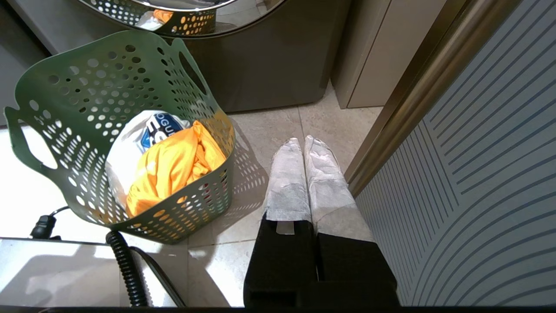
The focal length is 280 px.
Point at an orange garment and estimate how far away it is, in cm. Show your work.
Pixel: (186, 155)
Endpoints: (129, 190), (213, 139)
Span in the image = sqrt((213 - 129)^2 + (190 - 139)^2) = 98 px
True span: about 21.1 cm
Depth = focal length * true span / span in the image = 280 * 21.1 / 98 = 60.3 cm
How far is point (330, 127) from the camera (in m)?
0.855
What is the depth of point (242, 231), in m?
0.697
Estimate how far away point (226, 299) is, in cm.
62.2
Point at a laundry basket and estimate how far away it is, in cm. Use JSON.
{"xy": [126, 75], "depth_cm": 63.2}
